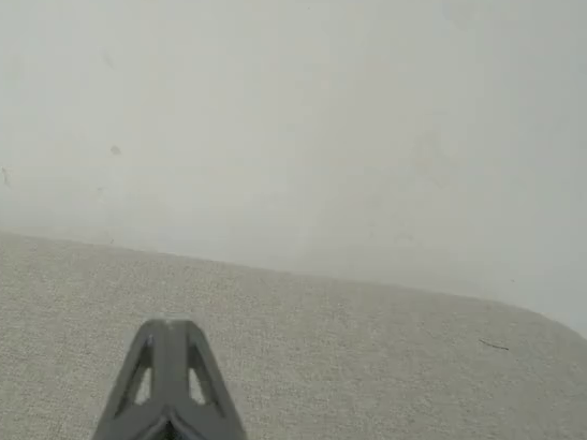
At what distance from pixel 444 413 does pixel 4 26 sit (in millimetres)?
487

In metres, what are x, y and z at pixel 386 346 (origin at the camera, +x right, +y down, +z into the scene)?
(0.064, 0.090, 0.392)

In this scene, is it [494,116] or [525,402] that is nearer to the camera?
[525,402]

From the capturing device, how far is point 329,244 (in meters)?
0.593

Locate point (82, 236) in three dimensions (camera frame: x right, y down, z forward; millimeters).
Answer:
(-241, 18, 574)

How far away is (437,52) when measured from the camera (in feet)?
1.654

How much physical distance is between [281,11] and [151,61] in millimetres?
124

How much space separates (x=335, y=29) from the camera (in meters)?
0.490

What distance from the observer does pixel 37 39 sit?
473mm

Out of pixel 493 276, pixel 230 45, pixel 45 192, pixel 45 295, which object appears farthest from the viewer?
pixel 493 276

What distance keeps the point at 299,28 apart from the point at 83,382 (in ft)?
1.160

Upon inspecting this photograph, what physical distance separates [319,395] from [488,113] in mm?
330

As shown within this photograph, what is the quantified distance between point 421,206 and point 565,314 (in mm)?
219

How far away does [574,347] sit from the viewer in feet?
1.553

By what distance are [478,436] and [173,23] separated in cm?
40.0

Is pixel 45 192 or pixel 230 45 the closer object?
pixel 230 45

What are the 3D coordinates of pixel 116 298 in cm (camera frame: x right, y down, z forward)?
(-12.6, 5.6, 36.1)

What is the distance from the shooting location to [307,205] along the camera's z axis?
570 millimetres

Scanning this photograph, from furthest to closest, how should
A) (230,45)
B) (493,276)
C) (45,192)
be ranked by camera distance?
1. (493,276)
2. (45,192)
3. (230,45)

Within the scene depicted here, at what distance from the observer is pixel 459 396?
361mm

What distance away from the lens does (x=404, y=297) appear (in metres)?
0.469

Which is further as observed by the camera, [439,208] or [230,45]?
[439,208]

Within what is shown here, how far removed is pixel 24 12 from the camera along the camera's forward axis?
461 millimetres
